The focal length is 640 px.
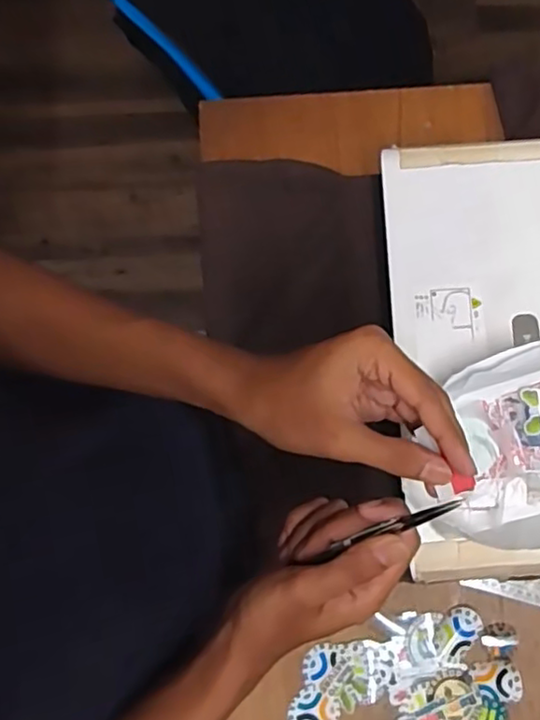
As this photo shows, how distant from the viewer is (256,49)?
4.945 ft

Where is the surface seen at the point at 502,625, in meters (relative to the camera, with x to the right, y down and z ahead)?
(0.255, 0.290, 0.664)

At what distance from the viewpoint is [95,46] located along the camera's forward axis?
5.567 ft

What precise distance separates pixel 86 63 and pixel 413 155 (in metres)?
1.360

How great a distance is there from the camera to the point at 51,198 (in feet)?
5.809

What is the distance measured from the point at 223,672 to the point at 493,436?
0.284 meters

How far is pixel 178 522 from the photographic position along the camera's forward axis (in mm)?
459

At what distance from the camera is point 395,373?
1.150 feet

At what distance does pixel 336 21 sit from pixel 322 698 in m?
1.333

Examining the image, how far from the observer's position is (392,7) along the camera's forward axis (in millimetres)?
1379

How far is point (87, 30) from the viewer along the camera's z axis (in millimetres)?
1693

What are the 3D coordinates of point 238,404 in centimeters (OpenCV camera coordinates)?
(-1.4, 2.6, 37.6)

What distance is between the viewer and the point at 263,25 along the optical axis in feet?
4.779

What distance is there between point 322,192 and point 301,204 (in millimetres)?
28

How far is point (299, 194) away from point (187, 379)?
39.8 centimetres

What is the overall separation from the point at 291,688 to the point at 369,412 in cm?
46.7

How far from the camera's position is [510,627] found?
2.173 ft

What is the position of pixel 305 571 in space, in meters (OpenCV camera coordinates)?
(0.024, 0.122, 0.374)
